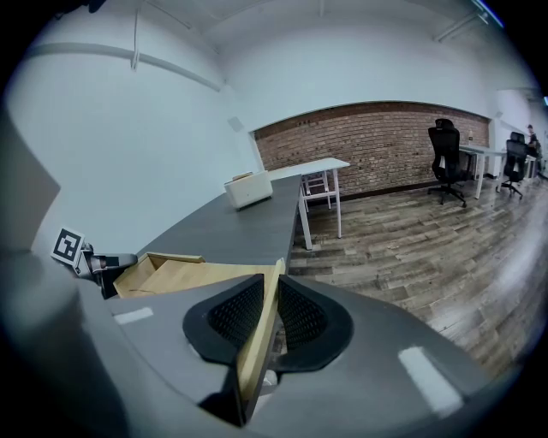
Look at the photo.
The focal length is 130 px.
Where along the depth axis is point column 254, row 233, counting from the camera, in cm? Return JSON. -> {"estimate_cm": 35.9}
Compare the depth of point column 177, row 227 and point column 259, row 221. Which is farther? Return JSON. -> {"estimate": "point column 177, row 227"}
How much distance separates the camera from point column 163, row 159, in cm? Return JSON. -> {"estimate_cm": 67.0}
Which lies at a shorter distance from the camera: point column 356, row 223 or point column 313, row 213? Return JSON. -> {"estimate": "point column 356, row 223"}
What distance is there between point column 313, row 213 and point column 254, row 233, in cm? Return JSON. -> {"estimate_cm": 166.1}
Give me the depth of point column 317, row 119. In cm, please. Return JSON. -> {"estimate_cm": 149.7}
